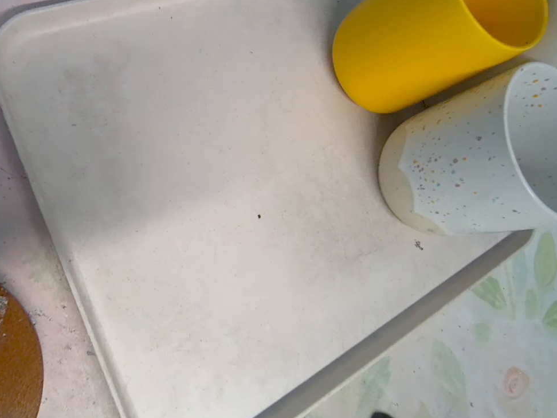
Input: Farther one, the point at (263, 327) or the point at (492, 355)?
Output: The point at (492, 355)
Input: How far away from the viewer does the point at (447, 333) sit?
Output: 14.0 in
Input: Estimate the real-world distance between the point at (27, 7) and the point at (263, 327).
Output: 9.5 in
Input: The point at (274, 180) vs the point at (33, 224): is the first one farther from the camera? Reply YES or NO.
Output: YES
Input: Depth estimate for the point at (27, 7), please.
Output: 8.0 in
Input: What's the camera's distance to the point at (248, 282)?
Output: 10.1 in
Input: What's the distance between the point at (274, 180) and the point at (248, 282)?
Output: 2.7 in
